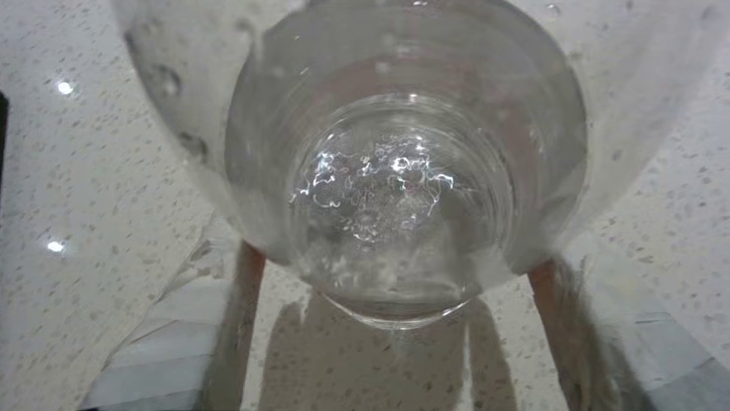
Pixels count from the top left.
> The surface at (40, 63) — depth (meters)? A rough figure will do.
0.20 m.
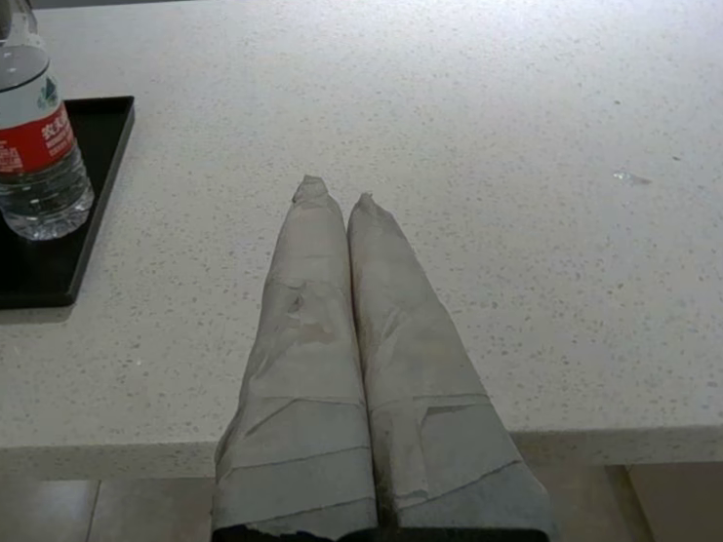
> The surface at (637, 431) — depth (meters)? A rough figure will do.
0.34 m.
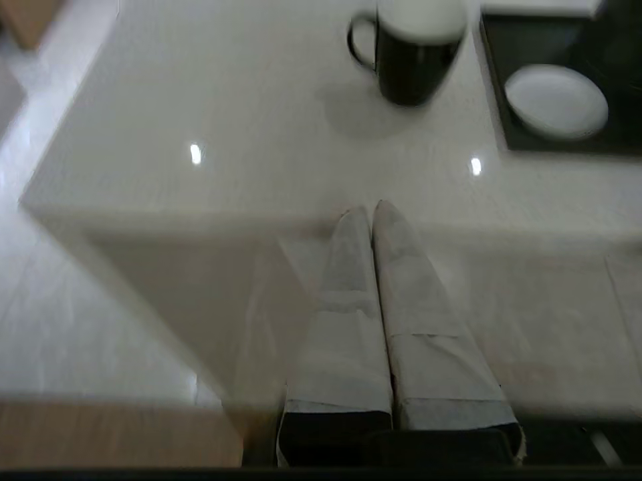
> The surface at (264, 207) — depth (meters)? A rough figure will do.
0.43 m.
